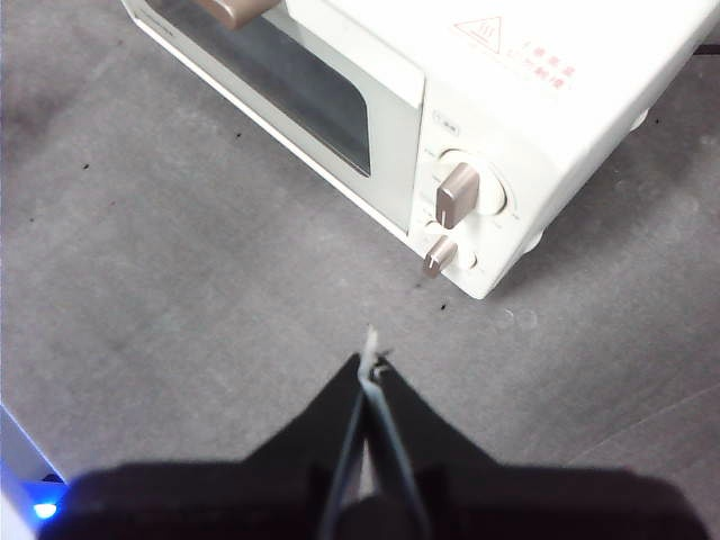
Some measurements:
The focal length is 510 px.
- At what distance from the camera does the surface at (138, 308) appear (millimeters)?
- 367 mm
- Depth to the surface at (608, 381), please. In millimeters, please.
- 346 mm
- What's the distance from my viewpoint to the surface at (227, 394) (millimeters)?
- 348 mm
